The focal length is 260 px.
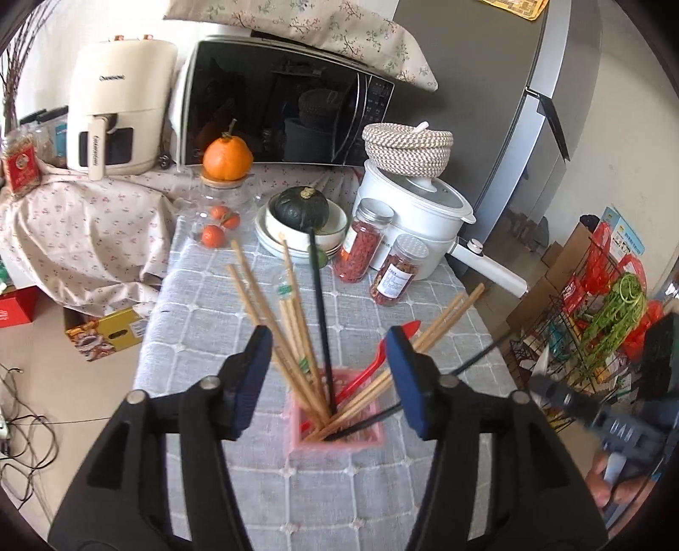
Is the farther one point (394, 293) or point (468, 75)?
point (468, 75)

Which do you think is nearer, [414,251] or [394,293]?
[414,251]

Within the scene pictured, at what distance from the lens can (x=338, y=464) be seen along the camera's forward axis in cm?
22.9

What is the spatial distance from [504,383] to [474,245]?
0.916 feet

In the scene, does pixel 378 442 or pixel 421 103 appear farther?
pixel 421 103

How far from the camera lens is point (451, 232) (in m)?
0.434

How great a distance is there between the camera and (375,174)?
43.0cm

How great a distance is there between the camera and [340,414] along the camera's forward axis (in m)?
0.202

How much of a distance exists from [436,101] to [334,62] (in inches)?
13.96

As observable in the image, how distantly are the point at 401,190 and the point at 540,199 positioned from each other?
2.648ft

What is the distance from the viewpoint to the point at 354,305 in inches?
16.95

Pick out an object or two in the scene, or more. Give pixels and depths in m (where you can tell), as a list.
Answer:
- white pot (418, 221): 0.410 m
- air fryer (117, 115)
- green squash (301, 208): 0.436 m
- wire rack (594, 331)
- microwave (280, 106): 0.431 m
- grey checked tablecloth (205, 311): 0.338 m

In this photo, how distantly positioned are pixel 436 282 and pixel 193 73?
0.628 m

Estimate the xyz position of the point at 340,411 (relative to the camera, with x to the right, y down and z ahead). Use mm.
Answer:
(11, 129, 207)

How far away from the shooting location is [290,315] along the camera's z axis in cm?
19.9

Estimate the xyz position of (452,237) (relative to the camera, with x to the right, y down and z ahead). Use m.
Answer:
(0.234, -0.055, 0.452)

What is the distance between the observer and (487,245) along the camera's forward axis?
60.7 cm

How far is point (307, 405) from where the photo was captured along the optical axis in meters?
0.188
